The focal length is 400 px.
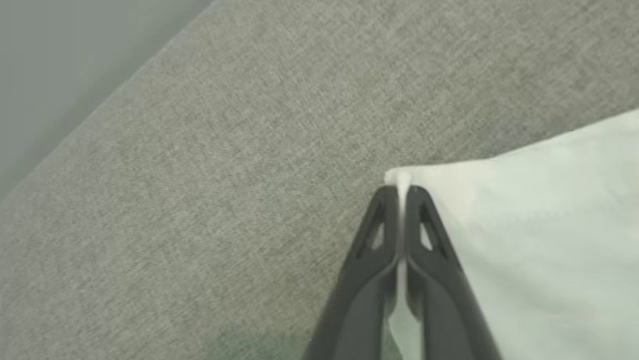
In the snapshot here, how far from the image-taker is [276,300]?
0.121 metres

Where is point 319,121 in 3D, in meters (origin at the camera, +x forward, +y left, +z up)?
(0.127, 0.000, 0.018)

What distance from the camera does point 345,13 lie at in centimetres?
13.4

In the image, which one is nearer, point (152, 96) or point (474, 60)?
point (474, 60)

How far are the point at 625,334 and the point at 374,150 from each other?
0.263 feet

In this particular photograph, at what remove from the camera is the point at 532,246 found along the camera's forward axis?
97mm

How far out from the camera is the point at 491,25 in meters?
0.112

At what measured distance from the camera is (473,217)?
0.105 metres

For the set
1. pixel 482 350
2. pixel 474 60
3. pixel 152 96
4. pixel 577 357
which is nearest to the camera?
pixel 482 350

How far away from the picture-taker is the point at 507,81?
0.351 feet

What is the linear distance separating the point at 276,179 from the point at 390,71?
0.159ft

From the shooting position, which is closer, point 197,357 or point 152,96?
point 197,357

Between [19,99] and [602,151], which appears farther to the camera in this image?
[19,99]

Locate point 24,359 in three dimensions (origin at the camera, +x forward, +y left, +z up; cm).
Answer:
(15.3, 10.1, -6.2)

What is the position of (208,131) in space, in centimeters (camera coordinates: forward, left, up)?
(14.4, 3.7, 1.6)

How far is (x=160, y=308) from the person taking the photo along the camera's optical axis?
5.33 inches

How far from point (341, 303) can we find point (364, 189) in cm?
5.0

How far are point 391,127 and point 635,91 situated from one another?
0.220 feet

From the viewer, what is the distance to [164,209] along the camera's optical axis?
0.471ft

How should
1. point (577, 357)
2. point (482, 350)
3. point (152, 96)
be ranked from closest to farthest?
point (482, 350), point (577, 357), point (152, 96)

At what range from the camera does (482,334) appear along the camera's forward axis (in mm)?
64

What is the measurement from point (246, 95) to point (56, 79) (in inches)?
17.66

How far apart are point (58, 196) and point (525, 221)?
0.166 meters
